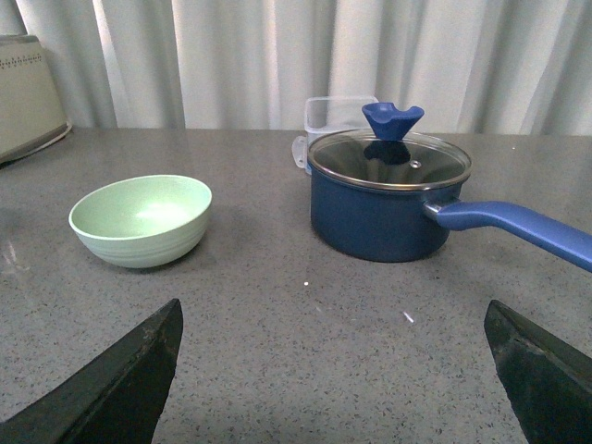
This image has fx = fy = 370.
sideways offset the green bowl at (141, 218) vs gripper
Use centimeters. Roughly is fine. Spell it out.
nineteen centimetres to the left

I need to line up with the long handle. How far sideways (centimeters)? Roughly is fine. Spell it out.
fifteen centimetres to the right

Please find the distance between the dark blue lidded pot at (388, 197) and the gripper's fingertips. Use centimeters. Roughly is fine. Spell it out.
twenty-five centimetres

